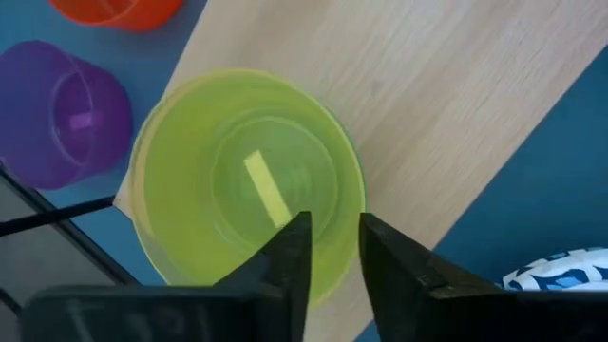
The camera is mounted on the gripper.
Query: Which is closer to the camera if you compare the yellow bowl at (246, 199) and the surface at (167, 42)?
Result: the yellow bowl at (246, 199)
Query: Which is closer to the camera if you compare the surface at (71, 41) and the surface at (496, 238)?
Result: the surface at (496, 238)
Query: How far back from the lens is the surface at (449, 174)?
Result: 6.6 inches
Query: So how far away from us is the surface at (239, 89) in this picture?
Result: 5.8 inches
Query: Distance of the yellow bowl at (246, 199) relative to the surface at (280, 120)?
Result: 2.1 inches
